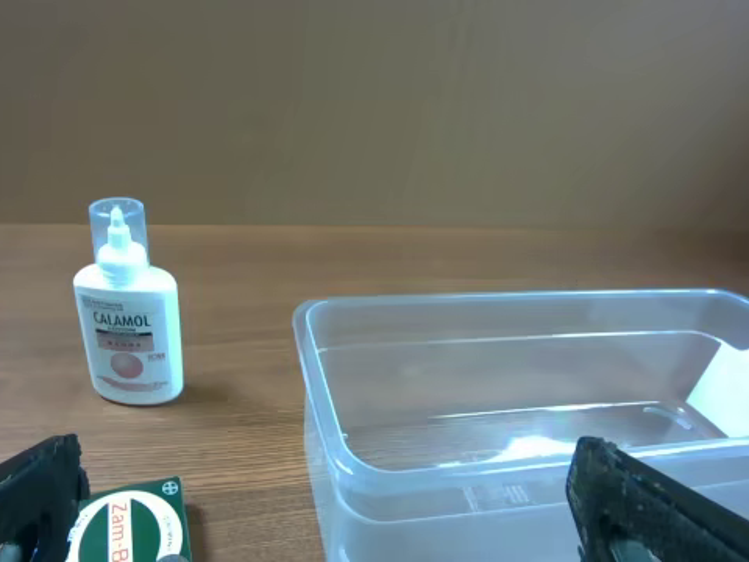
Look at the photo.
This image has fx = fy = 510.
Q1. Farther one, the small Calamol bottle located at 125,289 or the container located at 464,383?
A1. The container.

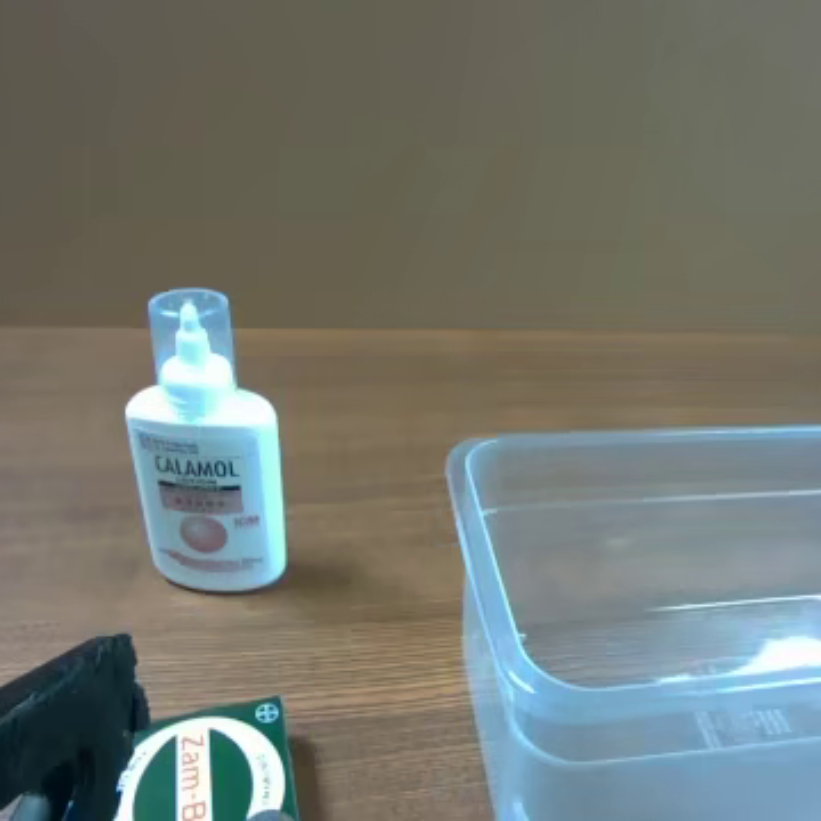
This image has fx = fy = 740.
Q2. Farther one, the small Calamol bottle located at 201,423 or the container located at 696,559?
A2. The container.

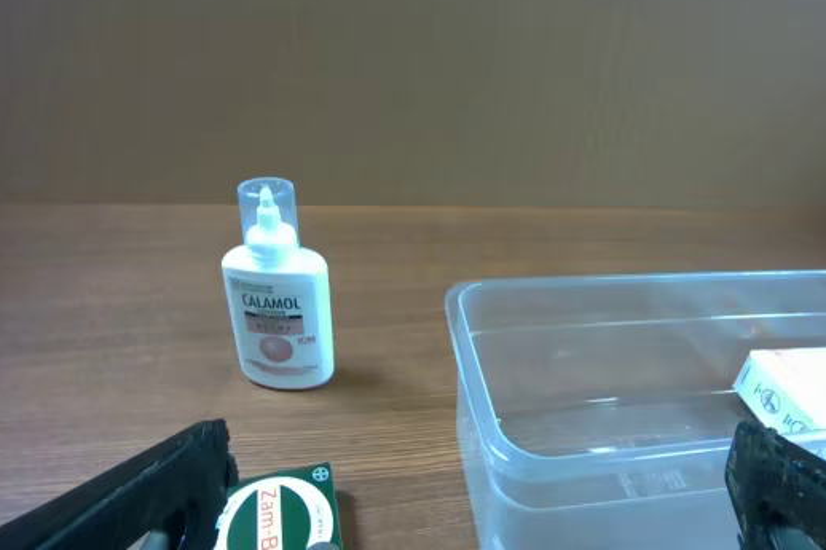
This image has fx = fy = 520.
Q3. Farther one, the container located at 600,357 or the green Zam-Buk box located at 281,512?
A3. The container.

